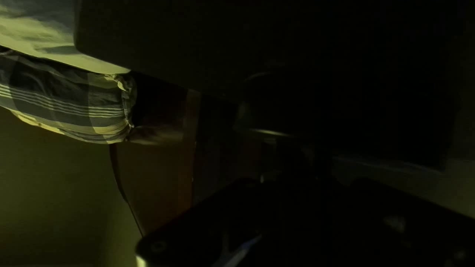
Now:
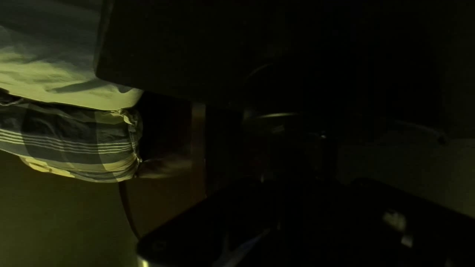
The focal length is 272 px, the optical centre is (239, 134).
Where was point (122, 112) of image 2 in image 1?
[116, 78]
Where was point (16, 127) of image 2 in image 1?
[3, 80]
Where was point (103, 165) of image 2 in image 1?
[93, 128]
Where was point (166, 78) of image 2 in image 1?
[158, 65]
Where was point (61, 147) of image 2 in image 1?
[51, 105]
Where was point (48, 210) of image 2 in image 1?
[37, 160]
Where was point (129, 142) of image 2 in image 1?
[121, 108]
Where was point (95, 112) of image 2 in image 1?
[88, 73]
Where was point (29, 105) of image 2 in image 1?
[18, 58]
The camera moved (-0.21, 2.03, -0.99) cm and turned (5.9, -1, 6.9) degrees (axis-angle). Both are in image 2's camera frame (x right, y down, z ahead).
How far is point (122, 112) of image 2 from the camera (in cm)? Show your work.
Same point in image 1: (116, 78)
Lens distortion: small
Without the rotation = (116, 78) rotated by (-5.9, 1, -6.9) degrees = (119, 121)
Disparity in y = 121 - 112 = 9 px, too small to triangulate
Depth ≈ 61.9 cm
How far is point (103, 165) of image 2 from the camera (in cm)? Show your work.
Same point in image 1: (93, 128)
Lens distortion: small
Without the rotation = (93, 128) rotated by (-5.9, 1, -6.9) degrees = (100, 173)
Disparity in y = 173 - 165 = 8 px, too small to triangulate
Depth ≈ 73.1 cm
